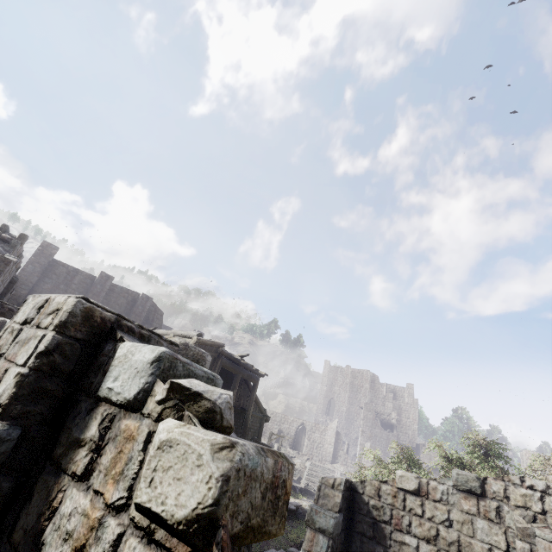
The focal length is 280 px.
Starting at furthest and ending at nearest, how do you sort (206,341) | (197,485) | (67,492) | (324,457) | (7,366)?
1. (324,457)
2. (206,341)
3. (7,366)
4. (67,492)
5. (197,485)

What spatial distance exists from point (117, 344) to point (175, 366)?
0.73 meters

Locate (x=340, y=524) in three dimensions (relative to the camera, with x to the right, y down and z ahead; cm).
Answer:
(178, 688, 763)

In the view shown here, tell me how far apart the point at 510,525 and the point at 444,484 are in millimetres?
1435

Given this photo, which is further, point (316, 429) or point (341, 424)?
point (341, 424)

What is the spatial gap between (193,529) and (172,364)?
3.41 ft

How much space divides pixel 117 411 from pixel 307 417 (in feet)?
287

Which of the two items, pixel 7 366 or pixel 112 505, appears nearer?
pixel 112 505

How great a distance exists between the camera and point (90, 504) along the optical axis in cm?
169

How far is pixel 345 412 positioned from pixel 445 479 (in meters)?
59.0

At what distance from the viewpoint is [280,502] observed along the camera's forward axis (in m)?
1.71

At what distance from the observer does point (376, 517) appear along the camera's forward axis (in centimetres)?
804

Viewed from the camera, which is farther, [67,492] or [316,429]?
[316,429]

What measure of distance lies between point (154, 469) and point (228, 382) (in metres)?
20.8

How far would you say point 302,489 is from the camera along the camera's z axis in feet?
101

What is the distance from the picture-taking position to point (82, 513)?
169 cm

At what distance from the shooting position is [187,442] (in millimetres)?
1537

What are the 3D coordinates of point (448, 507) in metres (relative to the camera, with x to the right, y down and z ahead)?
(4.67, 6.26, 7.46)

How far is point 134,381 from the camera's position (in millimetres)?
2035

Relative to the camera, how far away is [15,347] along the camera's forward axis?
2551 millimetres

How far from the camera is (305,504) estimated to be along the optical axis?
24594 millimetres

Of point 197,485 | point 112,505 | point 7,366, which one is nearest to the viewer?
point 197,485

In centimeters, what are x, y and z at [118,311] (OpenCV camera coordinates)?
(-1558, 354, 2731)
